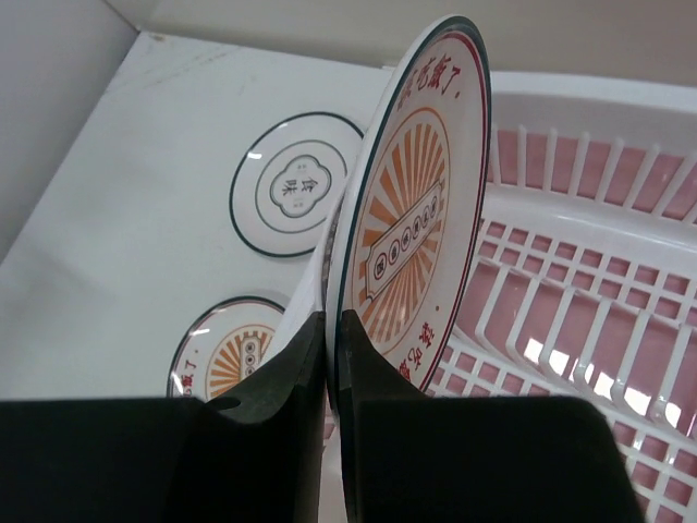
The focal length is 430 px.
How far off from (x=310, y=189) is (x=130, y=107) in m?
0.39

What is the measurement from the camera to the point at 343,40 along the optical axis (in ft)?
1.67

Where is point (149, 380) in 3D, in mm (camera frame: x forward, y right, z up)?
(495, -233, -135)

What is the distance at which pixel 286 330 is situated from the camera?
0.28 metres

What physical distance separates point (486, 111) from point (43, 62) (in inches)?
30.44

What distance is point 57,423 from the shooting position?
3.3 centimetres

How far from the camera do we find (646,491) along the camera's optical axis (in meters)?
0.29

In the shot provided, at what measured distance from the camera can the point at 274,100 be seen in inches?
21.82

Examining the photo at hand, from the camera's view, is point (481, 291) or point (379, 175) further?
point (481, 291)

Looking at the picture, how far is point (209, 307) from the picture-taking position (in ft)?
1.62

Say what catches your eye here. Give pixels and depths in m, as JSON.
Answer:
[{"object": "plate", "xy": [419, 218], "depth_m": 0.196}]

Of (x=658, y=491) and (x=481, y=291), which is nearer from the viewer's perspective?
(x=658, y=491)

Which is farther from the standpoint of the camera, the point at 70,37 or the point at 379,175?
the point at 70,37

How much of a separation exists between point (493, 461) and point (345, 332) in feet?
0.29

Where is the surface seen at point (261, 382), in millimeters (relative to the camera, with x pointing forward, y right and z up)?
(85, -18, -23)

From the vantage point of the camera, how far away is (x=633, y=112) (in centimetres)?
24.2

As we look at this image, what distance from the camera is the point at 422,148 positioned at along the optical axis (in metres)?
0.18

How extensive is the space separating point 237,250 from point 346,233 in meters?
0.40
